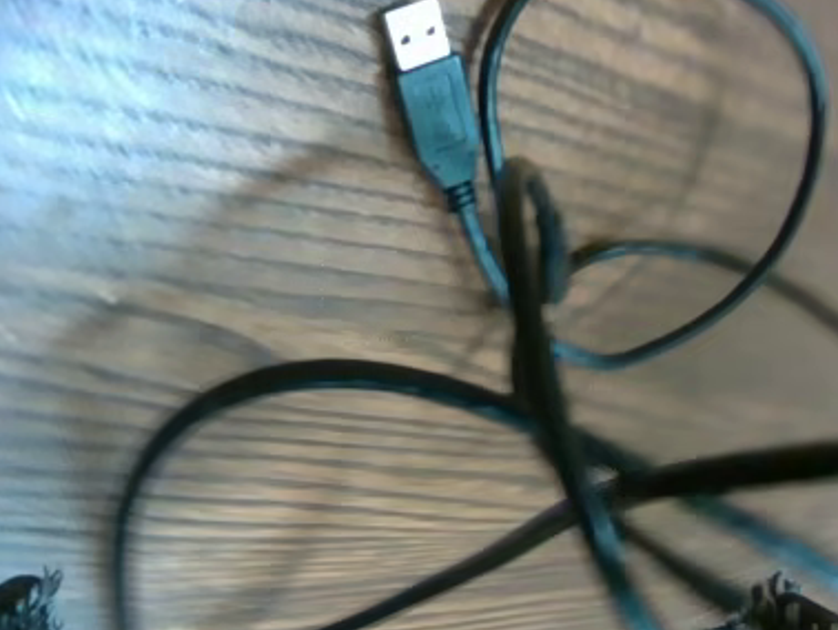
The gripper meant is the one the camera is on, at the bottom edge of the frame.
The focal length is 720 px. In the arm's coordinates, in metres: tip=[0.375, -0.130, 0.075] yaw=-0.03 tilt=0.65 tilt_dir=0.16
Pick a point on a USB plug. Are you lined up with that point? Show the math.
USB plug: at (435, 96)
Where the gripper would land if lowered straight down: (180, 410)
Gap right in the picture ≈ 0.062 m
Gap up in the picture ≈ 0.067 m
Picture right, in the arm's axes = (cos(yaw), sin(yaw)) = (cos(-0.03), sin(-0.03)) = (1.000, -0.030)
Picture up, in the arm's axes = (-sin(yaw), cos(yaw)) = (0.030, 1.000)
Move = gap right · picture right + gap up · picture up = 0.062 · (1.000, -0.030) + 0.067 · (0.030, 1.000) = (0.064, 0.065) m
Goal = tip + move = (0.375, -0.130) + (0.064, 0.065) = (0.439, -0.065) m
Length of the move = √(0.064² + 0.065²) = 0.091 m
Lined up (within 0.02 m)? 0.091 ≥ 0.02, so no
